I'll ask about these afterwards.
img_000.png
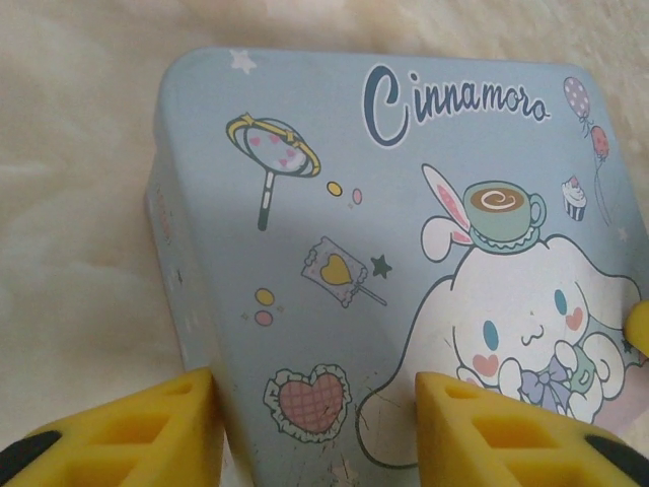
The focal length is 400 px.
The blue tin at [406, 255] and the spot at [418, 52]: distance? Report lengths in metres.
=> 0.179
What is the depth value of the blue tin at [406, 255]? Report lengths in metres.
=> 0.099
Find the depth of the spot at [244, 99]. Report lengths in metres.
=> 0.087
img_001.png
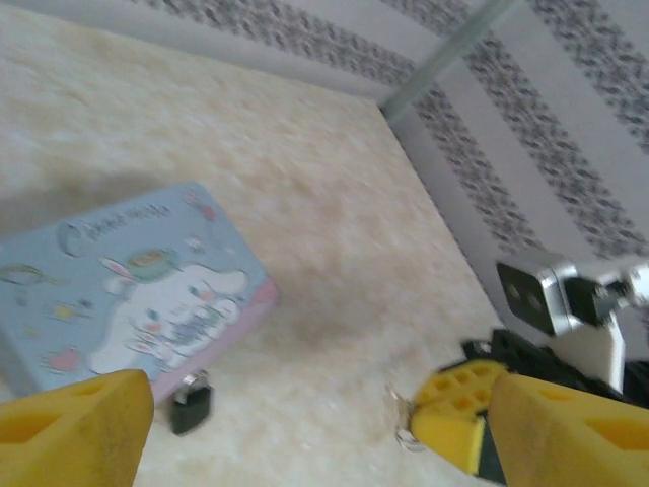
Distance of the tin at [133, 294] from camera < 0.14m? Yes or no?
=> No.
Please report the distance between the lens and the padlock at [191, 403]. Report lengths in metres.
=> 0.292
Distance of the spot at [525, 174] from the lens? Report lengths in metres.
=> 0.726
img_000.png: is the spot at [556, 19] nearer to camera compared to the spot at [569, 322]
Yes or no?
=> No.
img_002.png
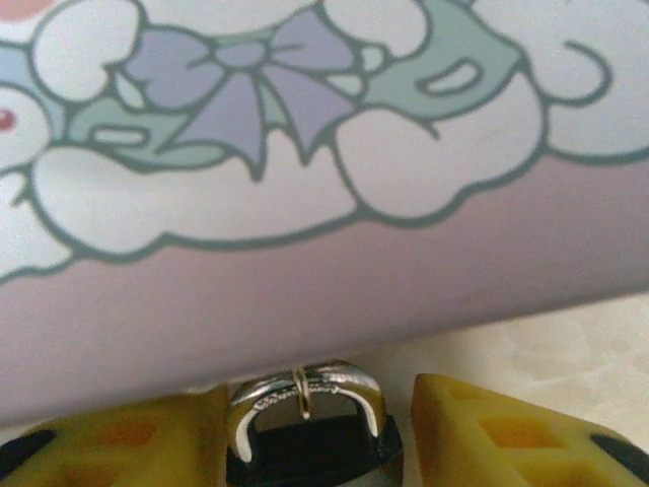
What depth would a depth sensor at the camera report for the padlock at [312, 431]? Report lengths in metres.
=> 0.080
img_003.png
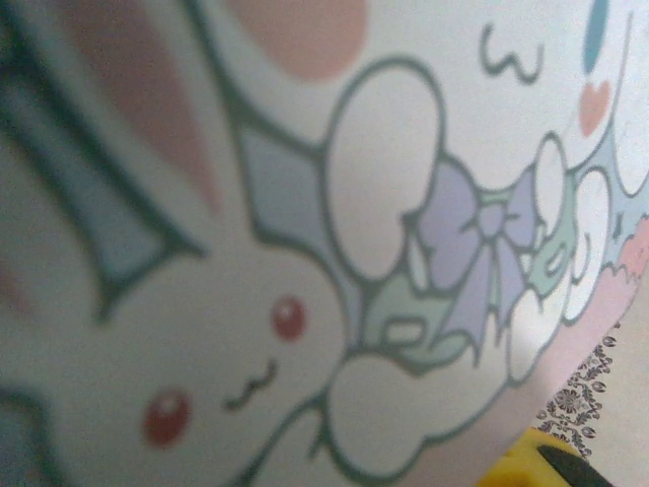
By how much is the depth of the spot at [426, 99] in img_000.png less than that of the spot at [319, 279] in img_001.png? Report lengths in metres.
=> 0.367
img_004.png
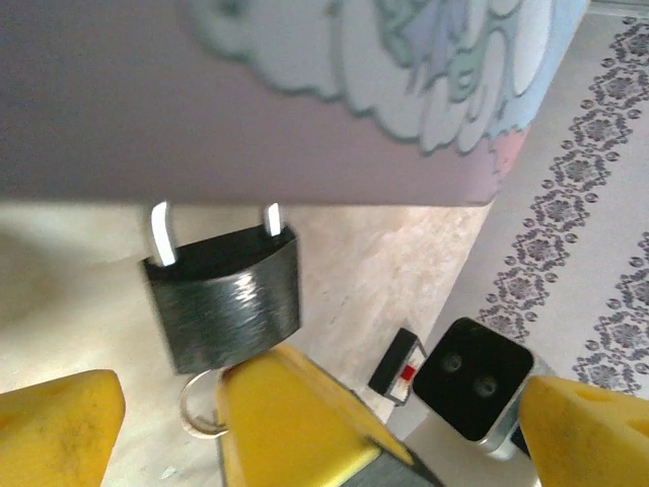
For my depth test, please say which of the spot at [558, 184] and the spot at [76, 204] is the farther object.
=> spot at [558, 184]
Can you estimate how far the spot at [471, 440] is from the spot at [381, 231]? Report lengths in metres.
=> 0.138
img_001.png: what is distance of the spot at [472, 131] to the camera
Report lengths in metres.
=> 0.789
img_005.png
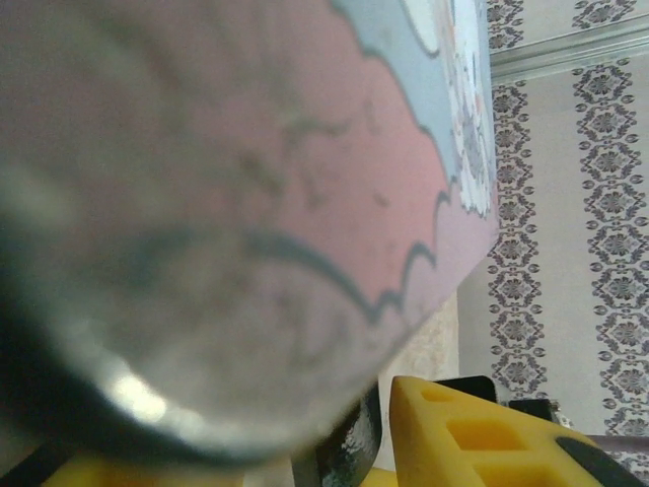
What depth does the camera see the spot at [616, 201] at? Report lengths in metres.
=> 0.548
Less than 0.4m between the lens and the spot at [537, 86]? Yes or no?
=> No.
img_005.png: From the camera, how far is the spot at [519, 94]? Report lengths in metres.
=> 0.634
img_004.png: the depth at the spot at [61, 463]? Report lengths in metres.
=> 0.073
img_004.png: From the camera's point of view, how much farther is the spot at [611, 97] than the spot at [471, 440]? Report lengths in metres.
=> 0.389
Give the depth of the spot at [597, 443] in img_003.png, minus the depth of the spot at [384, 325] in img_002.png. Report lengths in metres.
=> 0.447
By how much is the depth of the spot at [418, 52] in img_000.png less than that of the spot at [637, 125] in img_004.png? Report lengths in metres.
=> 0.286
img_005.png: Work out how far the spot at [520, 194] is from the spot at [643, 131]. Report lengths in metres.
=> 0.173
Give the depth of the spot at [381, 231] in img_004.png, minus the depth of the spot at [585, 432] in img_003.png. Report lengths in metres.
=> -0.249
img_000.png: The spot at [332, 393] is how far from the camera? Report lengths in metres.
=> 0.083
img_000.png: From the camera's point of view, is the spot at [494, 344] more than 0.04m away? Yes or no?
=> Yes.
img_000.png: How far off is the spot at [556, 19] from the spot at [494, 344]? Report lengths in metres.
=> 0.321
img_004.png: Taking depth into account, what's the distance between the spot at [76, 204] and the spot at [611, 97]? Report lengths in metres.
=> 0.660
